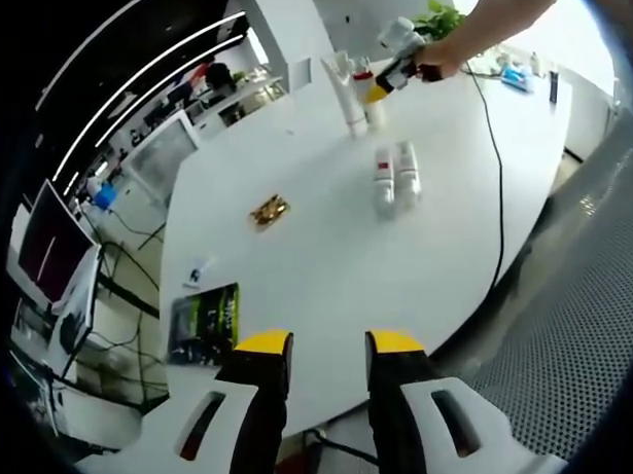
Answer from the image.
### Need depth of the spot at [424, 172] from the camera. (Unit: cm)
Around 29 centimeters.

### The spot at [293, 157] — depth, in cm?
It's 46 centimeters away.

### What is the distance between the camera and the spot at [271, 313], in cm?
The camera is 24 centimeters from the spot at [271, 313].

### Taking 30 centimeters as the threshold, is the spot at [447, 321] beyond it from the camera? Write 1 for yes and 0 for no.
0

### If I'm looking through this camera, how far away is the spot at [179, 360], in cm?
The depth is 24 centimeters.

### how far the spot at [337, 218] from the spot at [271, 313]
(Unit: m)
approx 0.15 meters

